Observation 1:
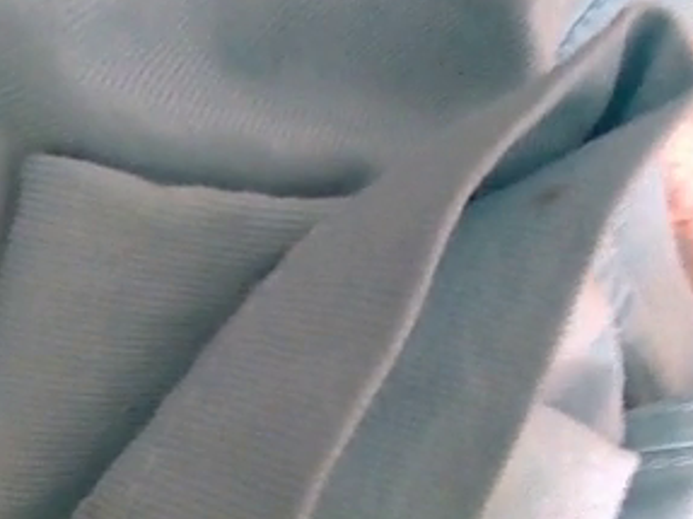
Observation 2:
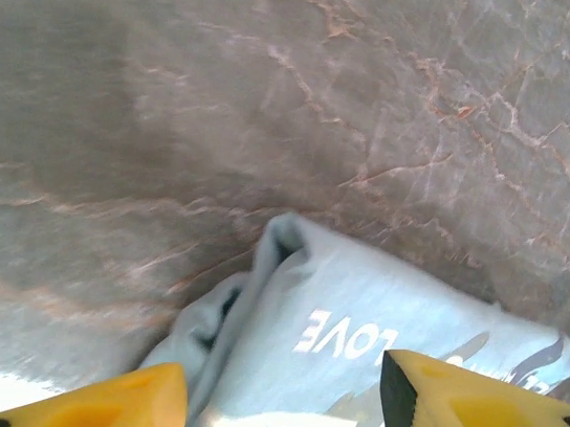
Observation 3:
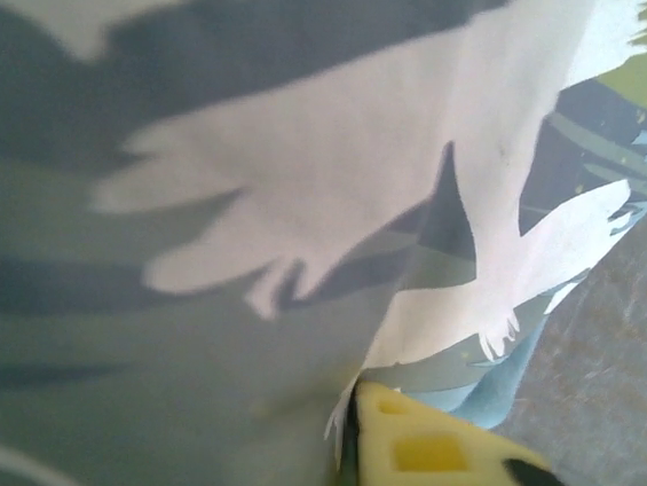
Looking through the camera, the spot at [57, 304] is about 61 mm away.
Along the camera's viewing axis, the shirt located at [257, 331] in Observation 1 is 74 mm out.
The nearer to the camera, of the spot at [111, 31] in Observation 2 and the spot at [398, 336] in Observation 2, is the spot at [111, 31] in Observation 2.
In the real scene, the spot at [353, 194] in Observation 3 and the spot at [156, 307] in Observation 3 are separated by 37 mm, point to point.
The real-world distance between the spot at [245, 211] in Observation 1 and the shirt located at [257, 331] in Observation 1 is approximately 11 mm.
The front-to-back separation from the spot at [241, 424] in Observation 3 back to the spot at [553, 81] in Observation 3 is 22 mm.
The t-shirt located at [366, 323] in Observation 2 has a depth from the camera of 123 mm.
